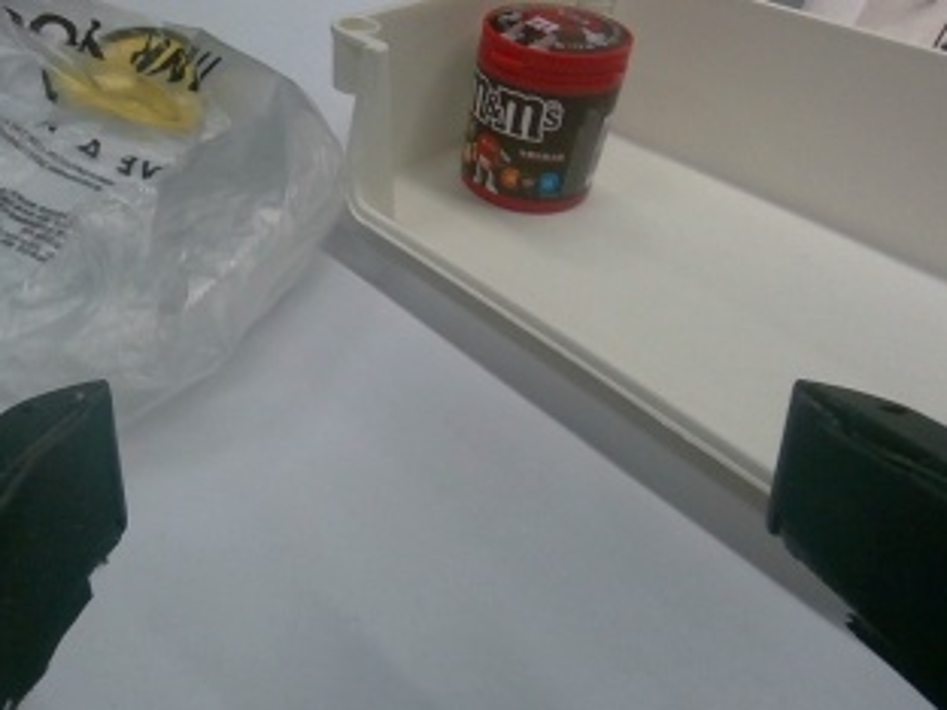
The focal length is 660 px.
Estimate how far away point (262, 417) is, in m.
0.218
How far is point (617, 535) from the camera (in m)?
0.196
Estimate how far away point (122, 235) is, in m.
0.229
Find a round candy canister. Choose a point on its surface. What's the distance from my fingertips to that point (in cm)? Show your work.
Where the fingertips would meet: at (439, 402), depth ≈ 11.2 cm
Round candy canister: at (550, 50), depth ≈ 26.1 cm
Forward = object depth - fingertip depth = 26.1 - 11.2 = 14.9 cm
Right of the fingertips ≈ 5.6 cm
Down from the fingertips ≈ -13.1 cm
Distance = √(forward² + right² + down²) = √(14.9² + 5.6² + (-13.1)²) = 20.6 cm
